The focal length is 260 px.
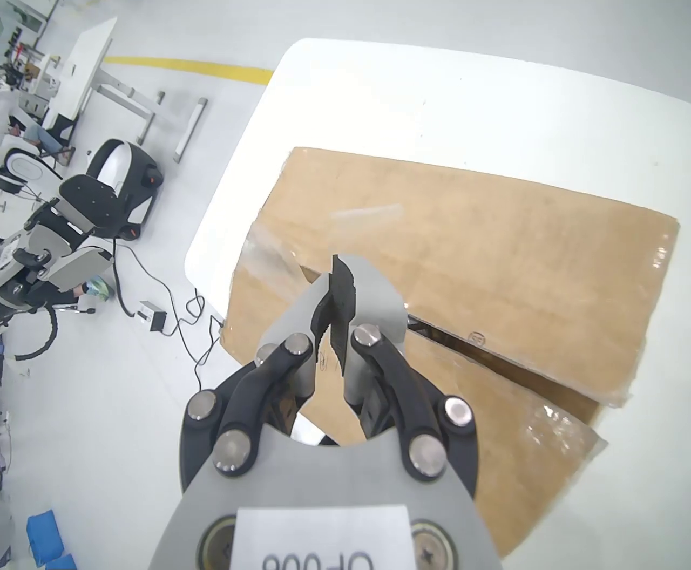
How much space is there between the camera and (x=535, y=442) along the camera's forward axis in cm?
14.4

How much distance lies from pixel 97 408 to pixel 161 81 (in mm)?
2623

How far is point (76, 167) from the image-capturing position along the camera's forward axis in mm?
2561

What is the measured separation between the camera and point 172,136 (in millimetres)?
1816

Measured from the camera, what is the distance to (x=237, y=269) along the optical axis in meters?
0.274

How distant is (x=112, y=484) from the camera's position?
5.150ft

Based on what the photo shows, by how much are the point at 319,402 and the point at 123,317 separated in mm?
2127

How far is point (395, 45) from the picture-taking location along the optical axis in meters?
0.419

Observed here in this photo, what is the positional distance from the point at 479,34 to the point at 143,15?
372.0 cm

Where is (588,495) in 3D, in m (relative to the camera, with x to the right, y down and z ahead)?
(0.274, 0.242, 0.241)

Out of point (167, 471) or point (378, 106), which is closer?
point (378, 106)

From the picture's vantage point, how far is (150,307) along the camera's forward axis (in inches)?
59.94

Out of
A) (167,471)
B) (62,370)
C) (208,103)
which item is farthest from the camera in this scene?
(62,370)

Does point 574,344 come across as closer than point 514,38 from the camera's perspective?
Yes

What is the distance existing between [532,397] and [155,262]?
2017 mm

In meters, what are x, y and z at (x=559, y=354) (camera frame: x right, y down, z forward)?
(0.129, 0.047, 0.141)

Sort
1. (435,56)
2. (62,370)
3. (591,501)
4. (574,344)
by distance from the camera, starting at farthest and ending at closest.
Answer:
(62,370), (435,56), (591,501), (574,344)

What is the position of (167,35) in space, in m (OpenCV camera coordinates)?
(-1.565, -2.188, 2.161)

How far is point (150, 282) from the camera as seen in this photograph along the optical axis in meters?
1.656

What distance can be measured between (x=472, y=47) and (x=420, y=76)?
933mm

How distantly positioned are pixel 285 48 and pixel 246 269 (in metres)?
1.769

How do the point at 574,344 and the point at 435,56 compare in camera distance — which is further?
the point at 435,56

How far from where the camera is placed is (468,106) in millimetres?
354
